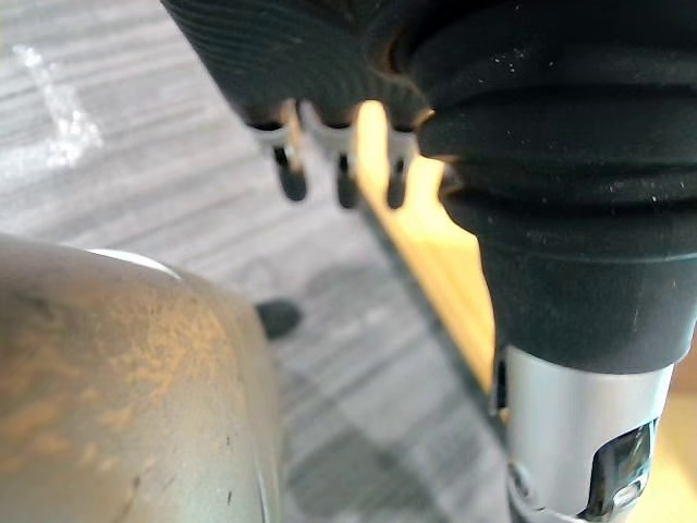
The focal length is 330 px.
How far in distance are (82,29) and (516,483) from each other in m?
0.87

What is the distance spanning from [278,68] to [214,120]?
583 mm

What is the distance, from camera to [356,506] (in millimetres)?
453

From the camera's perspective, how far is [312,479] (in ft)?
1.47

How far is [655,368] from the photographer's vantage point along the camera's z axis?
0.180 feet

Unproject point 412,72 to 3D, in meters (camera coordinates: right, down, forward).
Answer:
(0.010, -0.039, 0.064)

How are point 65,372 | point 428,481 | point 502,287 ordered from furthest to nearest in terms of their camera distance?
point 428,481, point 65,372, point 502,287

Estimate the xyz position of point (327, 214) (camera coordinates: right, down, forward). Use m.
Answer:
(-0.054, -0.100, 0.567)

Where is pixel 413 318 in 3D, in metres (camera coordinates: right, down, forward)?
(0.092, 0.078, 0.548)

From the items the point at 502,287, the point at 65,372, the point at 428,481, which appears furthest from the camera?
the point at 428,481

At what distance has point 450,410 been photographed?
20.42 inches

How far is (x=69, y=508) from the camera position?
75 mm

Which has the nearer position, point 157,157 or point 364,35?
point 364,35

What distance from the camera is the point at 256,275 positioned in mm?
510

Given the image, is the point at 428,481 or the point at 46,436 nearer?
the point at 46,436

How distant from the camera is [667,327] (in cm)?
5.1

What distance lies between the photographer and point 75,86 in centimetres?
54.1

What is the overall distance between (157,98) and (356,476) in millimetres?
685

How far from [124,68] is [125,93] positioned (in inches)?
2.18

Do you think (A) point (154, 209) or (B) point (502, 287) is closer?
(B) point (502, 287)

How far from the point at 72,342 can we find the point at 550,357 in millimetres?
125

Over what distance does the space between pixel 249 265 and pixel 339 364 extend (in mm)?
207

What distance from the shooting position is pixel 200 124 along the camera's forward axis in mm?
565
